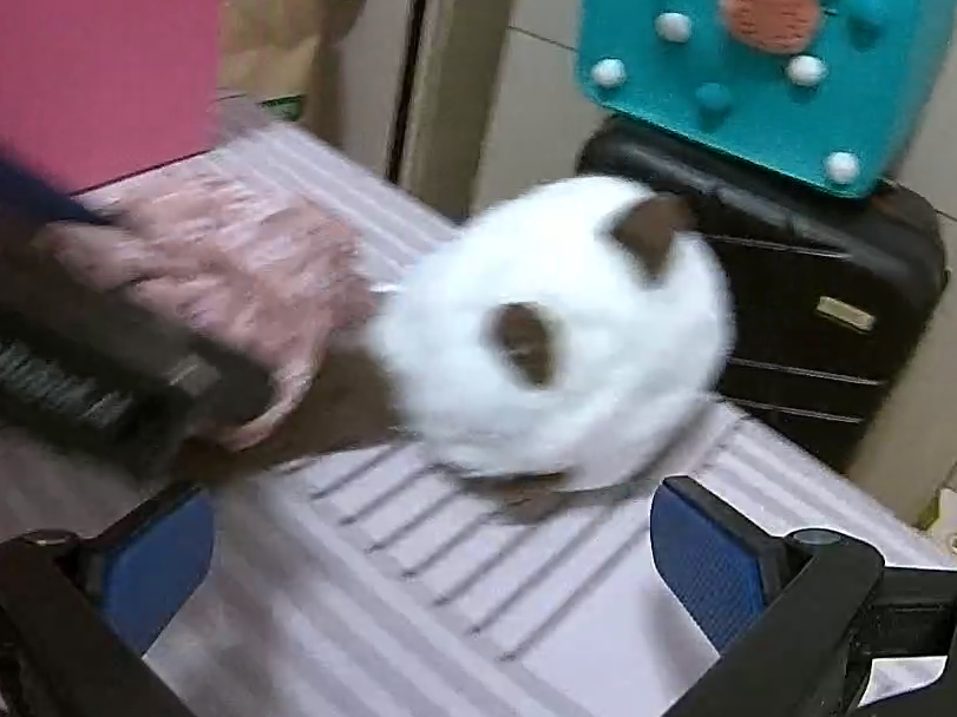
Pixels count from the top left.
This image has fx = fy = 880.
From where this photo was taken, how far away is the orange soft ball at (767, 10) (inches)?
The distance from the camera to the orange soft ball at (767, 10) is 25in.
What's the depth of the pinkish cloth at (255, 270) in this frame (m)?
Relative to the camera, the pinkish cloth at (255, 270) sits at a depth of 0.21m.
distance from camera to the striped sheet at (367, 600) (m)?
From the lens, the striped sheet at (367, 600) is about 0.19m away.
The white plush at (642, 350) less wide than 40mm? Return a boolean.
false
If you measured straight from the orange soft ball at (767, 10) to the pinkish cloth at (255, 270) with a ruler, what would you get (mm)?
The direct distance between the orange soft ball at (767, 10) and the pinkish cloth at (255, 270) works out to 567mm.
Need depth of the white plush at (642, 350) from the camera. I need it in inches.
The camera is separated from the white plush at (642, 350) by 7in.
